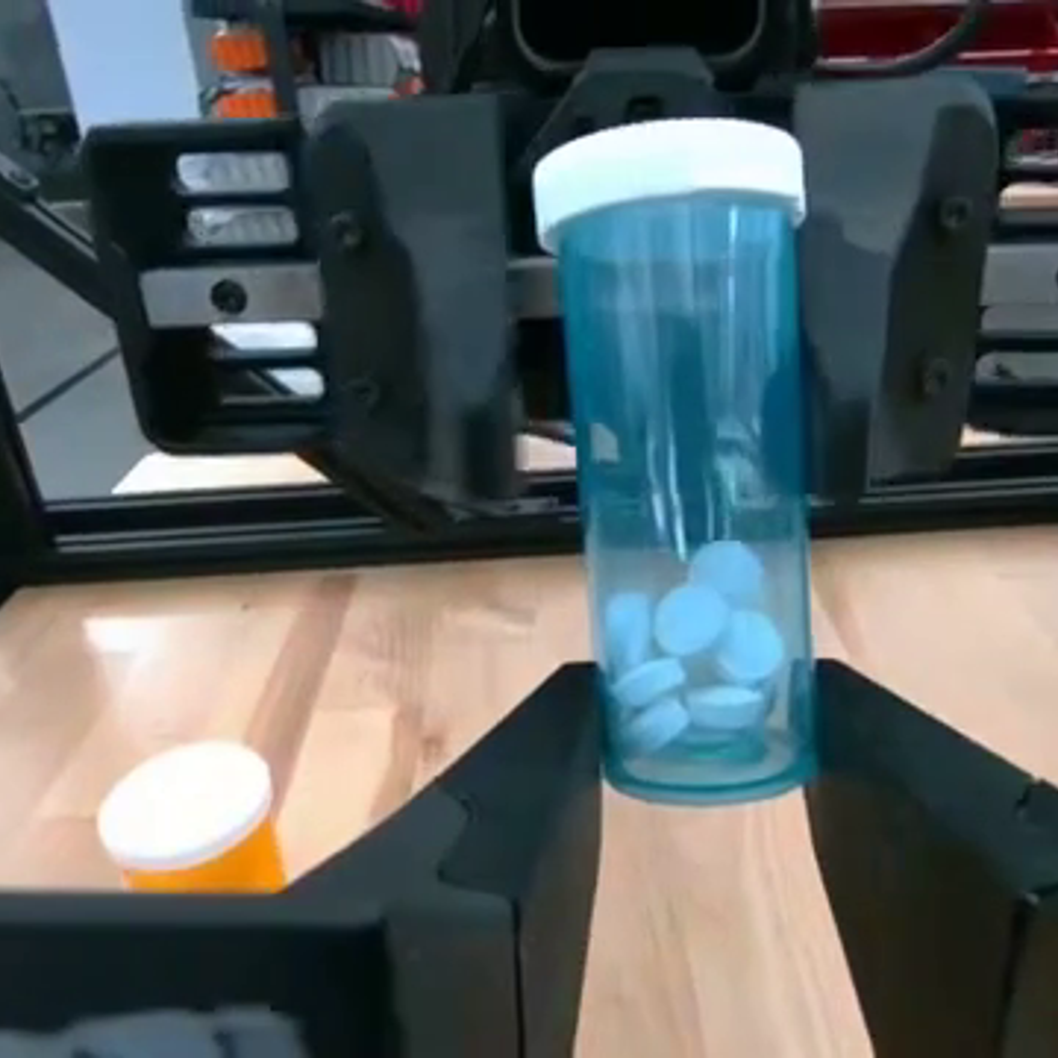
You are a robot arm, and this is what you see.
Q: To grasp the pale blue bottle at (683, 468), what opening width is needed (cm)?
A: 2.2 centimetres
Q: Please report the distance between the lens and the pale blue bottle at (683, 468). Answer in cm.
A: 9.0 centimetres
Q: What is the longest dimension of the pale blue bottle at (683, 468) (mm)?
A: 64 millimetres
